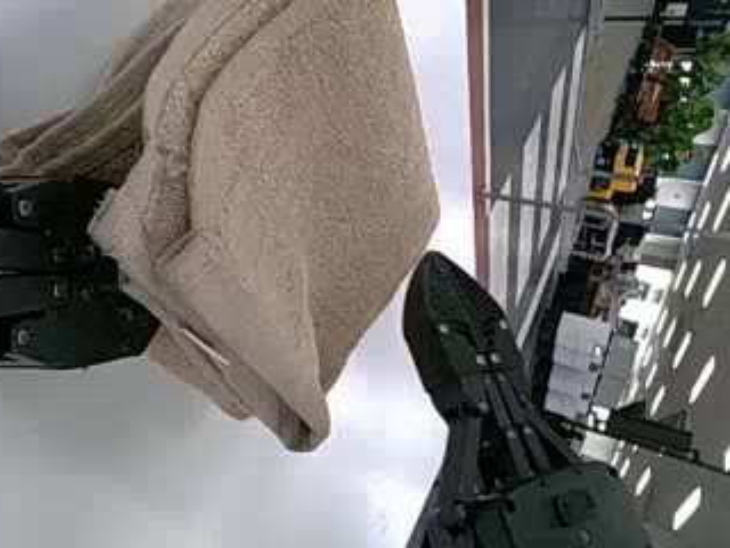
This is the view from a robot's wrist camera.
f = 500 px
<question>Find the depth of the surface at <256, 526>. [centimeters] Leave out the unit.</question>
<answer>33.4</answer>
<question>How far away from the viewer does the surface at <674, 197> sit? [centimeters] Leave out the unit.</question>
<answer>886.8</answer>
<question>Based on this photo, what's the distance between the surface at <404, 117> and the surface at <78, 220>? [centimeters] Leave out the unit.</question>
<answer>16.5</answer>
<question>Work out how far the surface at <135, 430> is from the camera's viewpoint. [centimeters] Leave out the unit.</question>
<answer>22.1</answer>
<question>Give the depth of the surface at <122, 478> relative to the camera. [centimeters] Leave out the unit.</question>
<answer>22.0</answer>
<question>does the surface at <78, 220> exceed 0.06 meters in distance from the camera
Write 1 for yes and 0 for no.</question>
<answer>1</answer>
